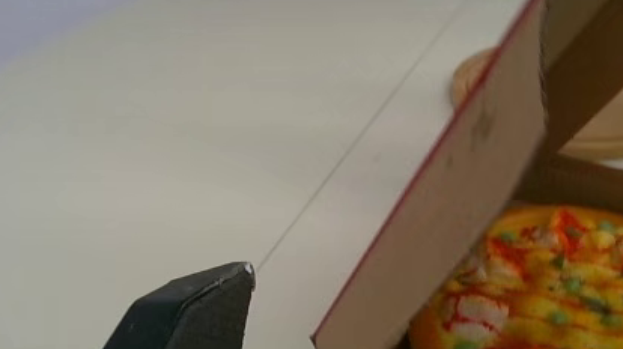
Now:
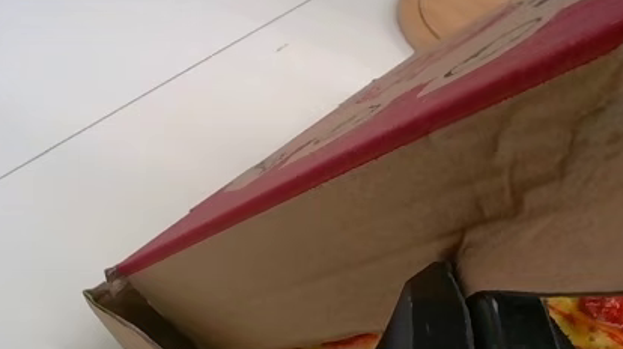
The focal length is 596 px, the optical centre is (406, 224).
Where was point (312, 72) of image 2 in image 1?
[407, 171]
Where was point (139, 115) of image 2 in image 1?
[298, 239]
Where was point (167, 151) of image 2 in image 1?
[330, 261]
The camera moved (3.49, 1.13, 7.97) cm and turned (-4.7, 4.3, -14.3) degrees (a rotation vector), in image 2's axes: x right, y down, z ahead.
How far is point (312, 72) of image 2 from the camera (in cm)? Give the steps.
In image 1: (407, 171)
Lens distortion: small
Without the rotation = (407, 171) rotated by (4.7, -4.3, 14.3) degrees = (382, 118)
Shift in x = 382 - 312 = 70 px
Pixels from centre = 382 - 406 = -24 px
Depth = (focal length · move right - pixels from centre · move ahead) / shift = (596 · 3.49 - (-24) · 7.97) / 70 = (2080.04 - (-191.28)) / 70 = 2271.32 / 70 = 32.4 cm
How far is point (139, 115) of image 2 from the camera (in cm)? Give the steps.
In image 1: (298, 239)
Lens distortion: small
Without the rotation = (298, 239) rotated by (4.7, -4.3, 14.3) degrees = (257, 157)
Shift in x = 257 - 139 = 118 px
Pixels from centre = 257 - 406 = -149 px
Depth = (focal length · move right - pixels from centre · move ahead) / shift = (596 · 3.49 - (-149) · 7.97) / 118 = (2080.04 - (-1187.53)) / 118 = 3267.57 / 118 = 27.7 cm
